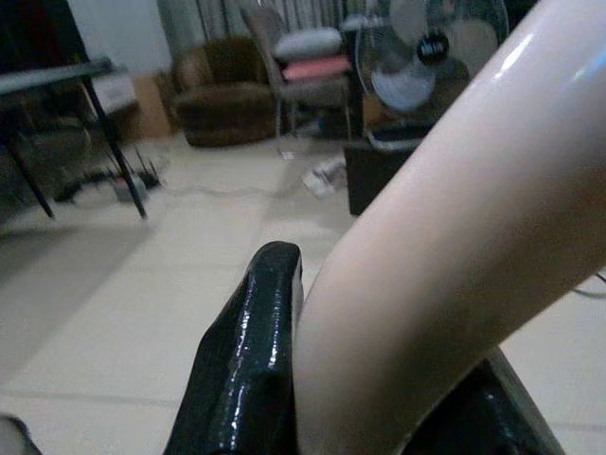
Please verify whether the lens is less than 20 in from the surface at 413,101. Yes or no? no
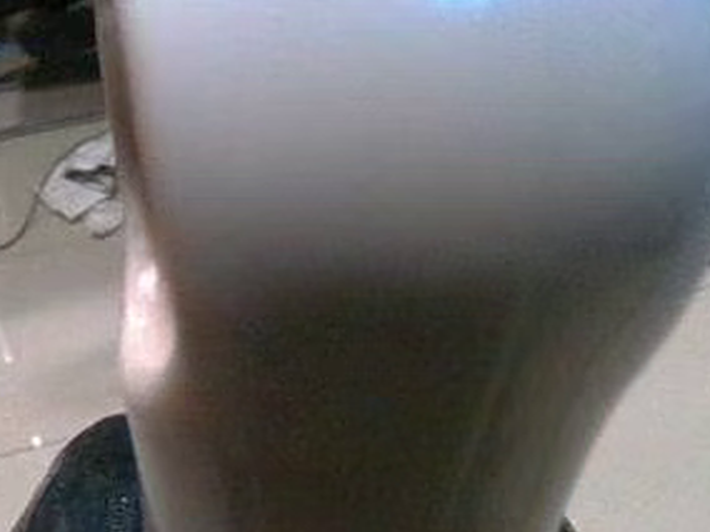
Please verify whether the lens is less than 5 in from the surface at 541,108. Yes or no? yes
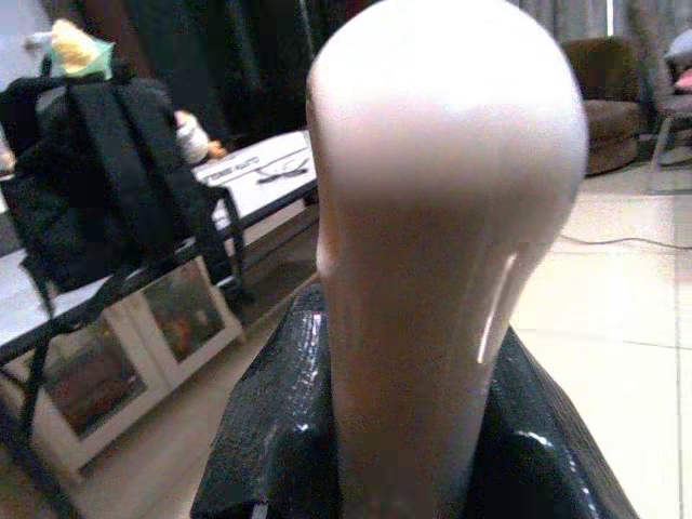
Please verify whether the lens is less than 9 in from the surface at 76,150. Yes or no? no
